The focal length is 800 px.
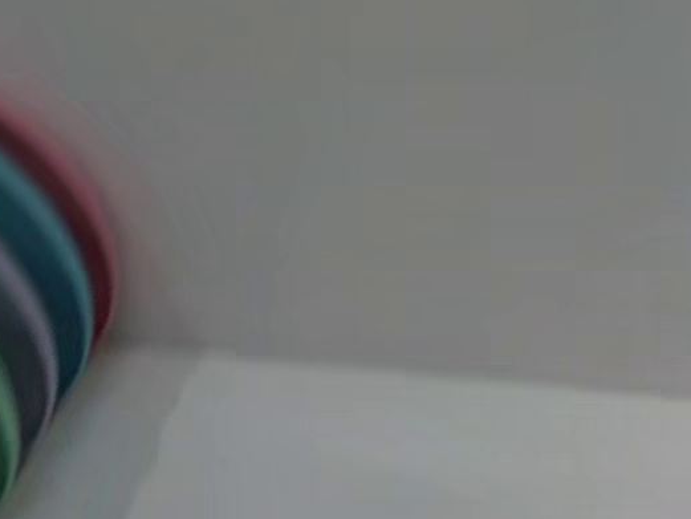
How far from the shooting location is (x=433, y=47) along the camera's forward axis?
321 mm

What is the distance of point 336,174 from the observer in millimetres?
366

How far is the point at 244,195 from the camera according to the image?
385 millimetres

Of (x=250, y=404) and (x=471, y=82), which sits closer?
(x=471, y=82)

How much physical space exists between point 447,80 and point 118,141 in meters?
0.160

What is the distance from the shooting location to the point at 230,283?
0.421 meters

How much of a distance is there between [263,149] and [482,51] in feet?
0.357

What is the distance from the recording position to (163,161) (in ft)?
1.259

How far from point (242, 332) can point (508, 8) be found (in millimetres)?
224

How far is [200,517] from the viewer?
37.1cm

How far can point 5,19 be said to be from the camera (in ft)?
1.169

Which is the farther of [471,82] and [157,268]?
[157,268]

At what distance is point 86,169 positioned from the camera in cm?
39.6

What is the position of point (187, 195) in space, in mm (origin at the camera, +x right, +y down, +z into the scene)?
(-78, -31, 393)

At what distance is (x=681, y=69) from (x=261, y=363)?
25.9 cm

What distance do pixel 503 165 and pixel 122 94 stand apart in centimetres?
17.4

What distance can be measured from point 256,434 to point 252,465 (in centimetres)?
2.0

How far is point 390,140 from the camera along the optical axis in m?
0.349

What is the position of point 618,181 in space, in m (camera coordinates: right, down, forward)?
(0.113, -0.032, 0.336)

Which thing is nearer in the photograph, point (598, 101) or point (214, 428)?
point (598, 101)

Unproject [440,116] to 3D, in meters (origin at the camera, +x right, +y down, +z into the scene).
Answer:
(0.040, -0.060, 0.337)
